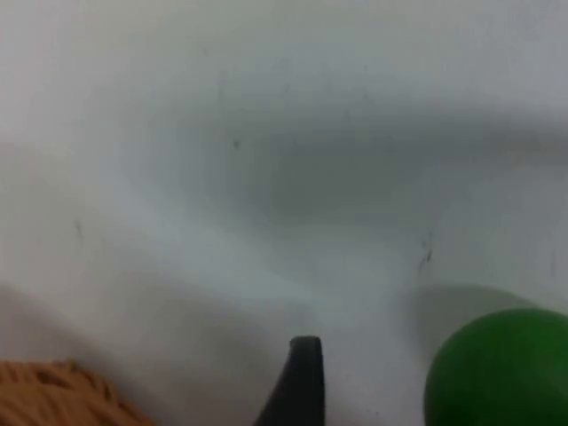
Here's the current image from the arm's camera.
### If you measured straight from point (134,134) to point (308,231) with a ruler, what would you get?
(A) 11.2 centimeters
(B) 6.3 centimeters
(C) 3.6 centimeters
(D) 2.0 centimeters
(B) 6.3 centimeters

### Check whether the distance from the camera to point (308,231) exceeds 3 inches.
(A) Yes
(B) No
(A) Yes

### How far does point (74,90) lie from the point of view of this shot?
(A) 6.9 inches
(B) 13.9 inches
(A) 6.9 inches

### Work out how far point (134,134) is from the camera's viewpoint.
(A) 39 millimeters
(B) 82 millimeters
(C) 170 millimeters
(C) 170 millimeters

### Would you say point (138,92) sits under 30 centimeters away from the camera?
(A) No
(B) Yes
(B) Yes

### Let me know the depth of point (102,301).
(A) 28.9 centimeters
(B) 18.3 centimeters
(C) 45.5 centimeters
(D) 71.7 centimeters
(B) 18.3 centimeters

